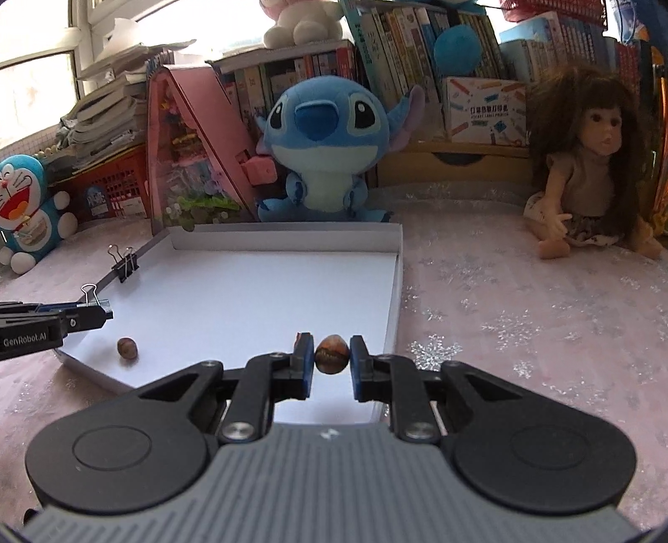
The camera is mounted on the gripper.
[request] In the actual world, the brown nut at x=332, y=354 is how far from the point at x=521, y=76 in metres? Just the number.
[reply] 0.473
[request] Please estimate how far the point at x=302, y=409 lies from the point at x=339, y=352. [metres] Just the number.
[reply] 0.079
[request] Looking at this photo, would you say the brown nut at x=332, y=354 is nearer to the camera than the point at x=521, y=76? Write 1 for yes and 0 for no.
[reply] 1
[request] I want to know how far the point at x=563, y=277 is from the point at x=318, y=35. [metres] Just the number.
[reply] 0.464
